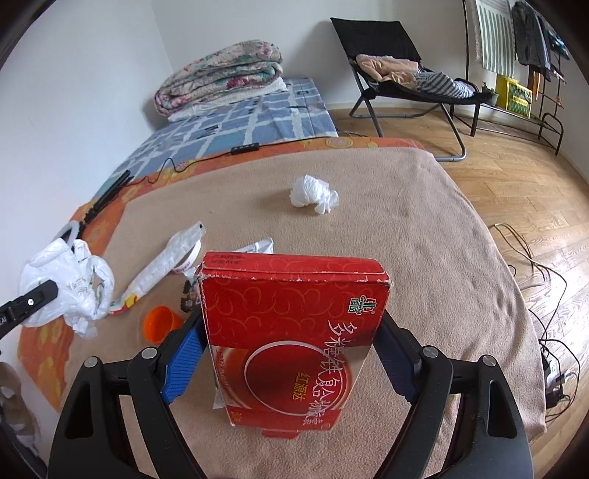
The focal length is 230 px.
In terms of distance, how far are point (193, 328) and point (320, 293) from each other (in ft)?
0.182

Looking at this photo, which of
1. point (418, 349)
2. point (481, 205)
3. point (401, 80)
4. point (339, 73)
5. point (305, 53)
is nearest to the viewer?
point (418, 349)

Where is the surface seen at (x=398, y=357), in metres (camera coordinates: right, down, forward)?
(0.041, 0.042, 0.071)

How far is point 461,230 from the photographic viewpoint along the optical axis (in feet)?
0.799

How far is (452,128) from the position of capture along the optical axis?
858 millimetres

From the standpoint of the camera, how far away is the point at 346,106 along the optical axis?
1422mm

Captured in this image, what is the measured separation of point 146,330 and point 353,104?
1769 millimetres

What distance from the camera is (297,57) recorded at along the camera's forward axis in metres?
1.151

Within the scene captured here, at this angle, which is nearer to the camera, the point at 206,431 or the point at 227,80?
the point at 206,431

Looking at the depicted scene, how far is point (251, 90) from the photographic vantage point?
0.956m

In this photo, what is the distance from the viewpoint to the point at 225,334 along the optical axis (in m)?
0.086

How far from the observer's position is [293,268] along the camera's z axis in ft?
0.282

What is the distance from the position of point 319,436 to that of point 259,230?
0.243 metres

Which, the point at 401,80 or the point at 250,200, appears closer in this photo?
the point at 250,200

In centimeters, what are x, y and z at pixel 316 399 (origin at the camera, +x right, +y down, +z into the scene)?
(1.4, 8.2, 9.9)

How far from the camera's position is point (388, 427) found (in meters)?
0.128

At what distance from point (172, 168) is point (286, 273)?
55.8cm

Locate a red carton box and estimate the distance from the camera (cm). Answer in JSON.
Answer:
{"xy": [295, 328], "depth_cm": 8.5}
